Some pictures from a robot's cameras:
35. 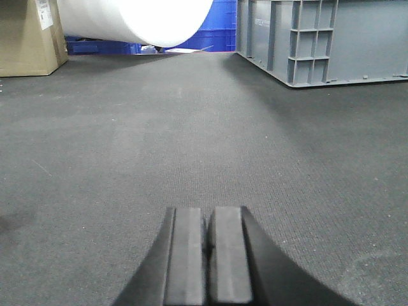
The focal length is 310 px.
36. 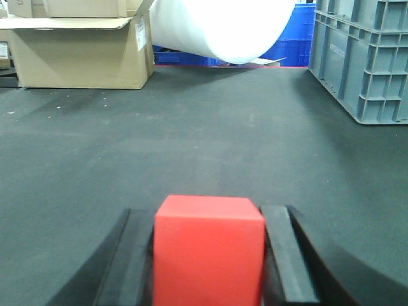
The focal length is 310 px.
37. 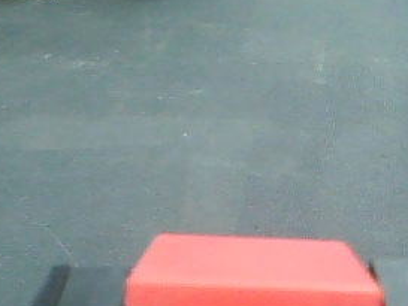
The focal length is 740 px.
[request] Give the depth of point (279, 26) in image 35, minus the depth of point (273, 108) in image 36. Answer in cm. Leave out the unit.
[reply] -13.1
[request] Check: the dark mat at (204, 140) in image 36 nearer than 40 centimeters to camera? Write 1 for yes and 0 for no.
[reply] 0
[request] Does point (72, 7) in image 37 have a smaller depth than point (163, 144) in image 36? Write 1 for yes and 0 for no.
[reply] 0
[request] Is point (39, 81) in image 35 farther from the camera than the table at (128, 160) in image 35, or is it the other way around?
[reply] point (39, 81) in image 35
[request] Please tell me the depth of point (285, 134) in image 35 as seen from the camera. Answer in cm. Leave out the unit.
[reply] 52.9
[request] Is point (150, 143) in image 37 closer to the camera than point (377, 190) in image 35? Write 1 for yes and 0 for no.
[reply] 0
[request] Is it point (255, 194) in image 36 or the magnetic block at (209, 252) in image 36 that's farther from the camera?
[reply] point (255, 194) in image 36
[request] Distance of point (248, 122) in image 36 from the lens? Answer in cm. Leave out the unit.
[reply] 85.0
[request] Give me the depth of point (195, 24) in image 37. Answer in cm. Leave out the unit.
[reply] 97.7
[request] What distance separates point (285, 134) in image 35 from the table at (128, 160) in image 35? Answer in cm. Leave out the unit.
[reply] 25.8
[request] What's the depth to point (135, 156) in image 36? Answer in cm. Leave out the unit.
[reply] 70.3
